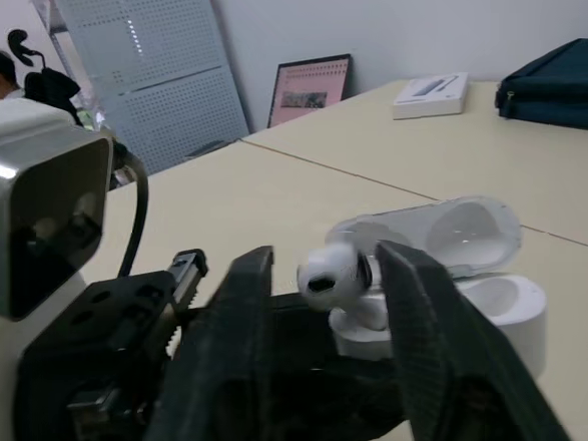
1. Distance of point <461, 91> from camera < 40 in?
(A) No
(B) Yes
(B)
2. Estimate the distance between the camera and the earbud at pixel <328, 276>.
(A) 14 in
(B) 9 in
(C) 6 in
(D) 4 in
(D)
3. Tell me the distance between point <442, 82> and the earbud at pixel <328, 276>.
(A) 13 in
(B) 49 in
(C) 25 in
(C)
